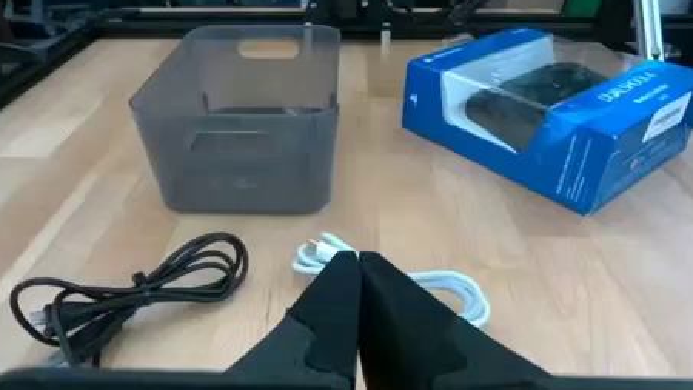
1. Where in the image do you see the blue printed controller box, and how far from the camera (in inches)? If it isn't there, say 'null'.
(561,107), 14.6 inches
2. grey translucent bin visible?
yep
